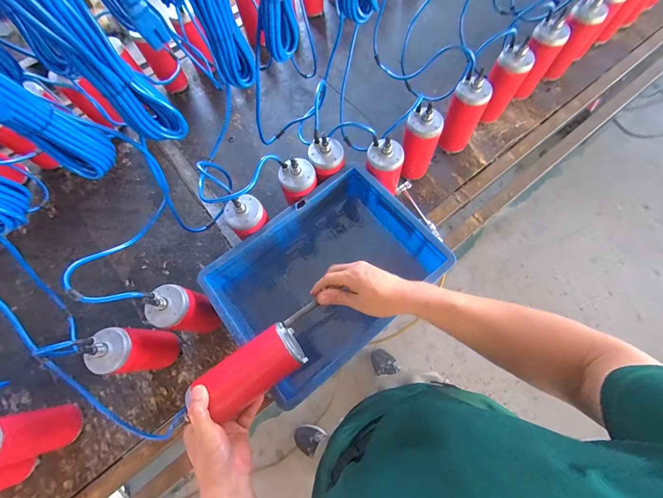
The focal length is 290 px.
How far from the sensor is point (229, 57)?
0.435 metres

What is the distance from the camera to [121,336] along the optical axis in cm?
49.8

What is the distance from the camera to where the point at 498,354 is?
1.270 feet

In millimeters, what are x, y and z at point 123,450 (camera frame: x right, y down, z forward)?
(-413, 399, 581)

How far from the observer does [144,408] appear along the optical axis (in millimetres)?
608

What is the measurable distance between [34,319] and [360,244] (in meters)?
0.811

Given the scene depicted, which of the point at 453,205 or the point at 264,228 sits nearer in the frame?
the point at 264,228

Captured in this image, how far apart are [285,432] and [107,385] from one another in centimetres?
83.9

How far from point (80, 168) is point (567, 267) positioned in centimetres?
178.0

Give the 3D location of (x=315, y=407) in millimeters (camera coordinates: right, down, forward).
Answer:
(-69, 691, 1275)

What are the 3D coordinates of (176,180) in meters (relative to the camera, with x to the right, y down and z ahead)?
(-0.416, -0.185, 0.790)

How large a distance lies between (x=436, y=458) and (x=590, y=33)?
3.373 feet

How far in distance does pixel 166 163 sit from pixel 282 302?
1.704 feet

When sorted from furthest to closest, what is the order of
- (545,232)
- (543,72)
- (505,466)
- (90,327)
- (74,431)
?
(545,232) > (543,72) > (90,327) > (74,431) > (505,466)

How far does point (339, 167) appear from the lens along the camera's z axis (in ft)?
2.002

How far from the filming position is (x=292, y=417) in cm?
126.3

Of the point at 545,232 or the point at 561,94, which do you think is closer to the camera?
the point at 561,94

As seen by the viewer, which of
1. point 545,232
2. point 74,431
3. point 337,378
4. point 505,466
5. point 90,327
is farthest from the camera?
point 545,232

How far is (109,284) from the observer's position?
70.3cm

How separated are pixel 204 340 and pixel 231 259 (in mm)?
210

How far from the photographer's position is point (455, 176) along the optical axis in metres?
0.755

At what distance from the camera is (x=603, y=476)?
187 millimetres

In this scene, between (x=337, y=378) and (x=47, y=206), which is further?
(x=337, y=378)
